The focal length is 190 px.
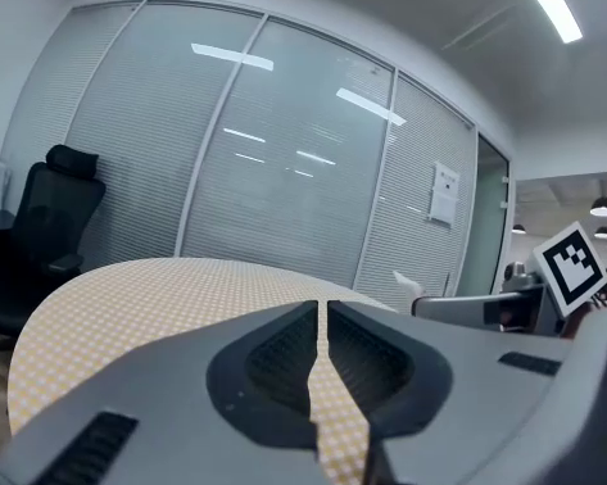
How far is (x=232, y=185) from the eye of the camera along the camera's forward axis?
39.26 inches

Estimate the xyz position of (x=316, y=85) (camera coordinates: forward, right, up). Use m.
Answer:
(0.975, 0.071, 0.987)

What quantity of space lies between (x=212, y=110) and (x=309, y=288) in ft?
3.514

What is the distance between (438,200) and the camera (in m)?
1.295

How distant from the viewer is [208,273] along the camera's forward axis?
65.9cm

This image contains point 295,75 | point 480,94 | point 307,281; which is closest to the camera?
point 307,281

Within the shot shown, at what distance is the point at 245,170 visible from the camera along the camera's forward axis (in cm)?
99.6

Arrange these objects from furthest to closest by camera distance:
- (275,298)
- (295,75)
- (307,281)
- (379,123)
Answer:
(379,123) → (295,75) → (307,281) → (275,298)

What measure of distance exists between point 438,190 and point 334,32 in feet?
4.779

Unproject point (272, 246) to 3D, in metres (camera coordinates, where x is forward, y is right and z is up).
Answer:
(1.100, -0.174, -0.027)

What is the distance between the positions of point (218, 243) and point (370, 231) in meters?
0.911

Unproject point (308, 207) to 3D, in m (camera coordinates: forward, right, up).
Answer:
(1.104, 0.029, 0.203)

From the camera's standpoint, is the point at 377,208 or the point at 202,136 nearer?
the point at 202,136

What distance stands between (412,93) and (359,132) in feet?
2.260

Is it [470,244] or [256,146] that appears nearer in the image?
[256,146]

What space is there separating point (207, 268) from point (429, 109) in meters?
1.888

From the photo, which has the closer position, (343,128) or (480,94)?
(343,128)

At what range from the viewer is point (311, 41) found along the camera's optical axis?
0.902 m

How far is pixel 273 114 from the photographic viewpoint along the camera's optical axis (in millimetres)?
965

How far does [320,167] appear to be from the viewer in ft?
3.532

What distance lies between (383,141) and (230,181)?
40.10 inches

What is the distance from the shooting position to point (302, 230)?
1120 mm

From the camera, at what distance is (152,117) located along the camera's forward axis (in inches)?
32.03
